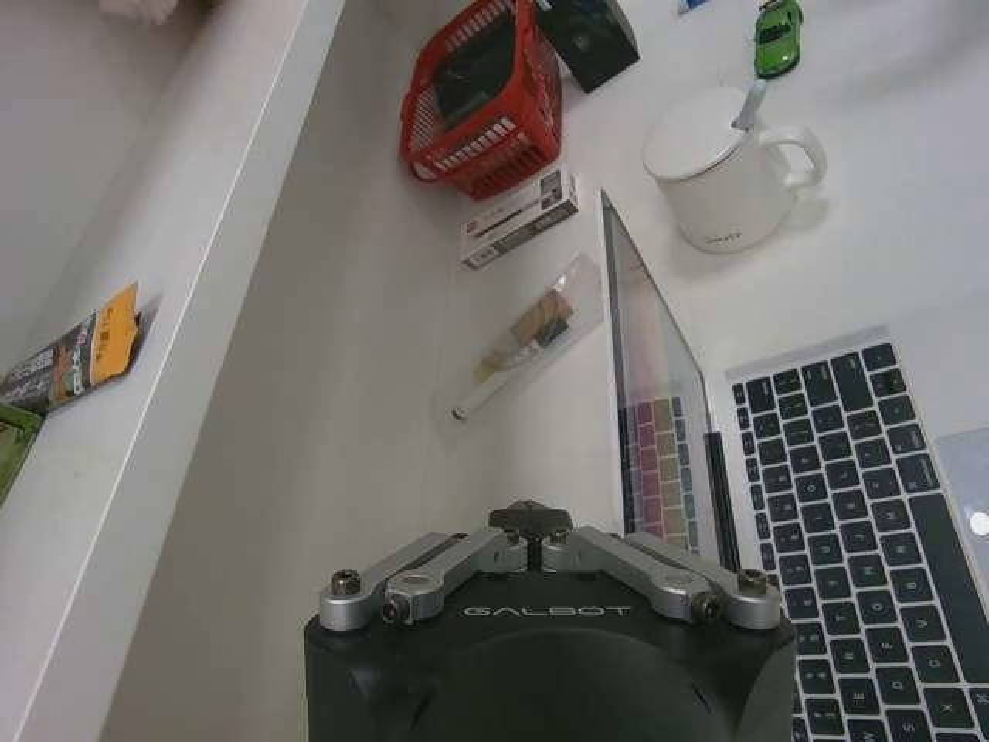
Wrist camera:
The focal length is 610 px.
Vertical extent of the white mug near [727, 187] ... 3.7in.
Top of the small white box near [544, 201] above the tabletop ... 0.9in.
